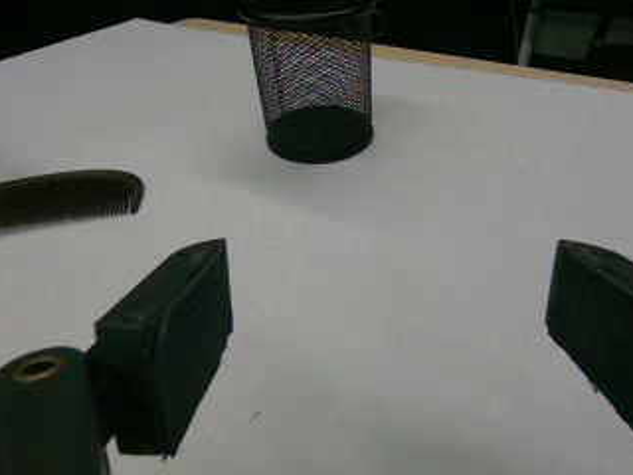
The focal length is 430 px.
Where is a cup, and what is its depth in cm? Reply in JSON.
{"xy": [317, 84], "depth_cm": 26.9}
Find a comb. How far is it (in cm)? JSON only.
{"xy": [42, 198], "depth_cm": 27.7}
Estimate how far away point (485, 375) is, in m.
0.179
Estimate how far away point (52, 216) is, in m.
0.266
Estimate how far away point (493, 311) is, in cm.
20.4
